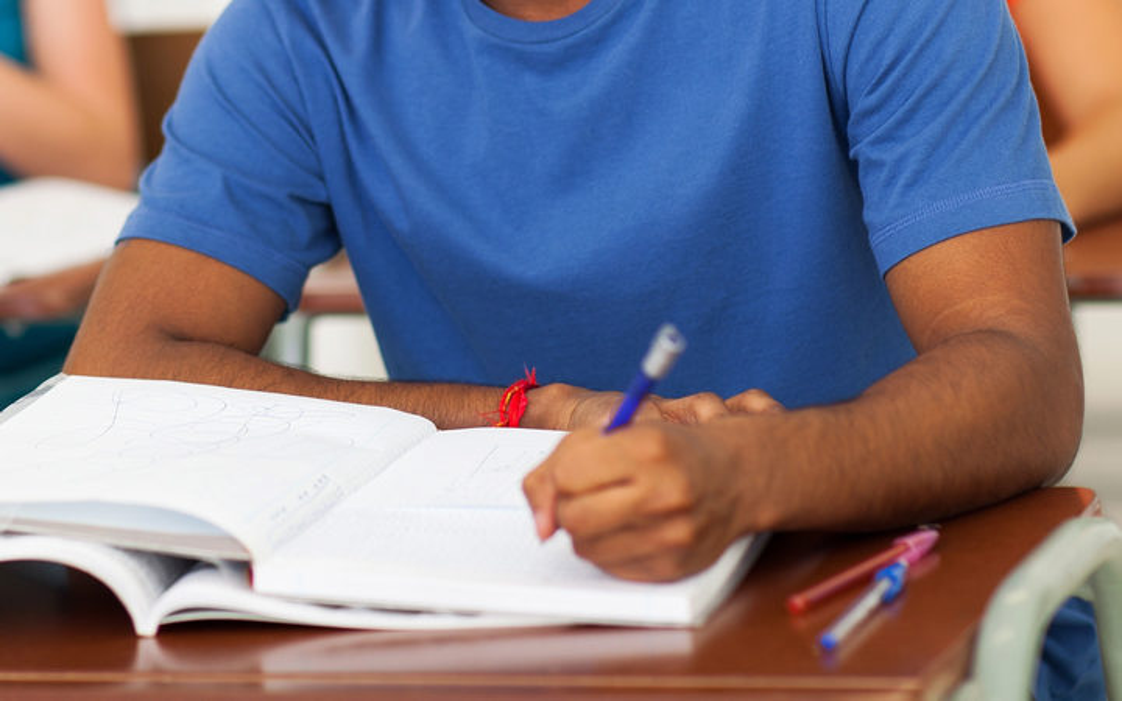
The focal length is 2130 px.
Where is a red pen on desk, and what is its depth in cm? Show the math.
Pixel: (865, 569)
Edges: (787, 608), (937, 533)
Apparent span = sqrt((937 - 787)^2 + (608 - 533)^2) = 168 px
Actual span ≈ 8.5 cm
Distance from the camera = focal length * actual span / apparent span = 2130 * 8.5 / 168 = 107.8 cm
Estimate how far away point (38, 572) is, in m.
1.215
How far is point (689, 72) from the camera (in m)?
1.601
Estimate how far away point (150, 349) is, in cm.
155.5
